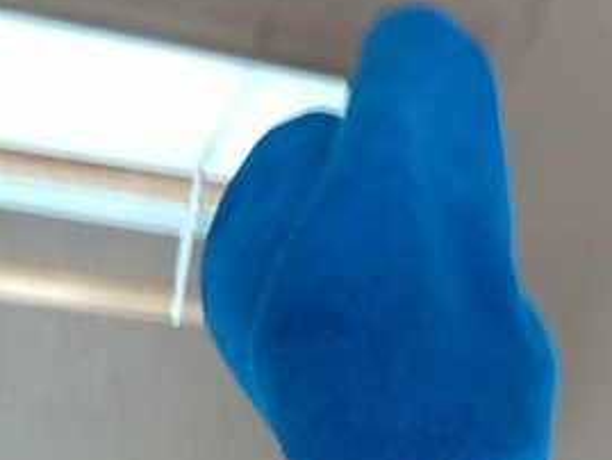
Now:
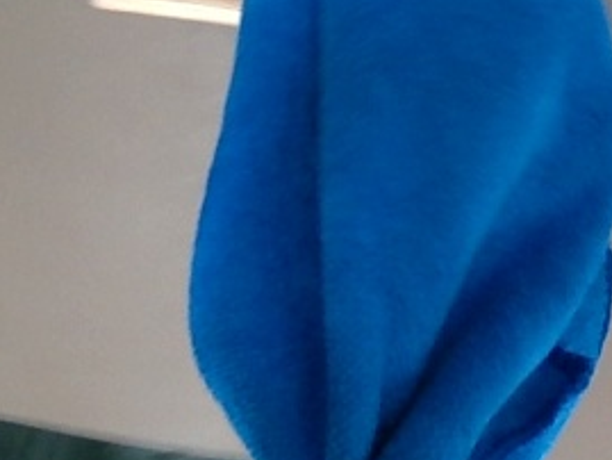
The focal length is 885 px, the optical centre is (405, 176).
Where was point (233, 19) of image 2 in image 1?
[46, 295]
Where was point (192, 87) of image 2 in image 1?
out of view
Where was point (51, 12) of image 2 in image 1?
out of view
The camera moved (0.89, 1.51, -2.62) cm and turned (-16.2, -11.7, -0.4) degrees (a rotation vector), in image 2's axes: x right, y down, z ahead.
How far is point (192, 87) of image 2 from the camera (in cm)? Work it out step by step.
Match in image 1: out of view, so can't triangulate
Depth ≈ 61.4 cm
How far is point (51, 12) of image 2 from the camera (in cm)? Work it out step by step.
Match in image 1: out of view, so can't triangulate
Depth ≈ 57.6 cm
